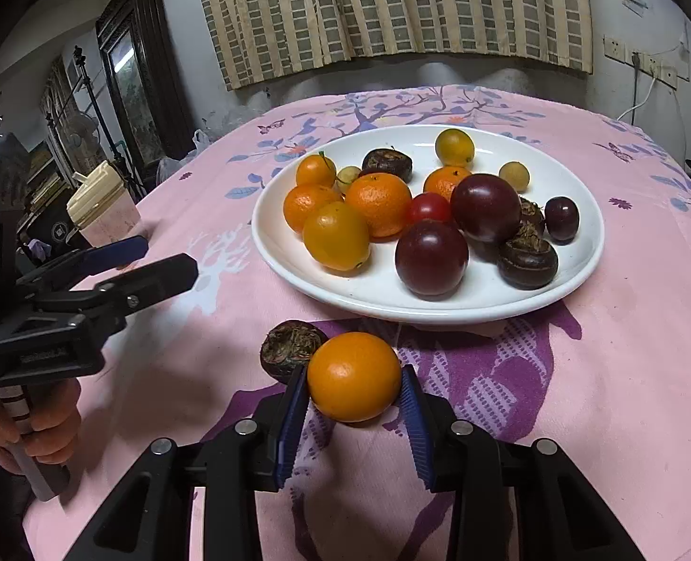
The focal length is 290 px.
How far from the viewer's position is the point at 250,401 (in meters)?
0.137

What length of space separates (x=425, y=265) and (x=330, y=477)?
0.346 ft

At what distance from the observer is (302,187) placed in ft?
0.633

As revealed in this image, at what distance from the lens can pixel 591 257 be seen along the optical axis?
0.111 metres

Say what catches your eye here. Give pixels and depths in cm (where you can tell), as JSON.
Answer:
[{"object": "lidded jar", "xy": [103, 209]}, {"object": "dark brown chestnut", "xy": [288, 349], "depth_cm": 13.5}, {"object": "pink cloth", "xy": [614, 356]}]

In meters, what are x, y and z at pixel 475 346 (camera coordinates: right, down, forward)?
(0.064, 0.032, 0.130)

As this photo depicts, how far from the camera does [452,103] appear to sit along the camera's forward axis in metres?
0.407

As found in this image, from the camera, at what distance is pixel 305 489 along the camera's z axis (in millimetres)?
101

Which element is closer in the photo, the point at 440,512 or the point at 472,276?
the point at 440,512

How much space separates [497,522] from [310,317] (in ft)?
0.461

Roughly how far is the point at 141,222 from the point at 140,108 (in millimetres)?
1490

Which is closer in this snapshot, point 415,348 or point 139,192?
point 415,348

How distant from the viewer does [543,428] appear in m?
0.093

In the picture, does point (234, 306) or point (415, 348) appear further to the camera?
point (234, 306)

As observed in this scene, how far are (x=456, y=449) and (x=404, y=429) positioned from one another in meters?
0.051

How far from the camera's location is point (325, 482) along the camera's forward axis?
0.102 meters

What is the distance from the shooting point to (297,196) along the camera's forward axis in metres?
0.190

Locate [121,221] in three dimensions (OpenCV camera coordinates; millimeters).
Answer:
(-262, -73, 262)
